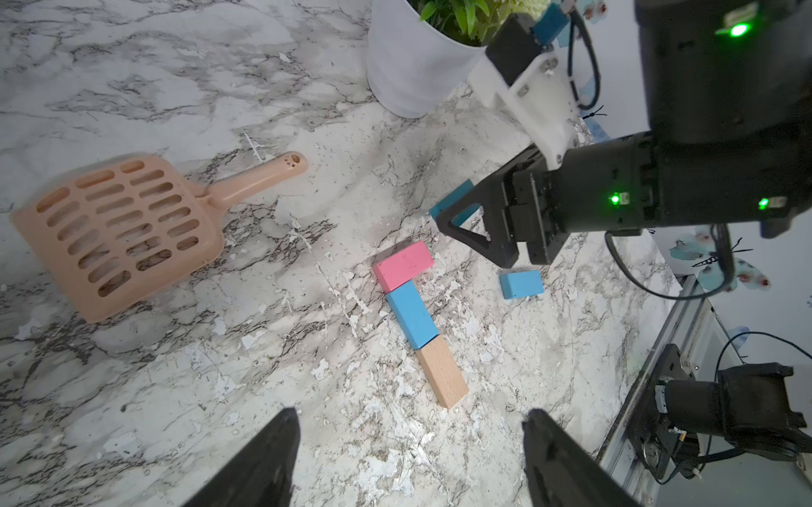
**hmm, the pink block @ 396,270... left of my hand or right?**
Left.

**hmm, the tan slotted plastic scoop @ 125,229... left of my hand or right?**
Left.

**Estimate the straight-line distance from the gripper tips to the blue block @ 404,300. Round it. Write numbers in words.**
Seven inches.

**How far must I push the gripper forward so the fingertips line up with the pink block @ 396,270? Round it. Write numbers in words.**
Seven inches.

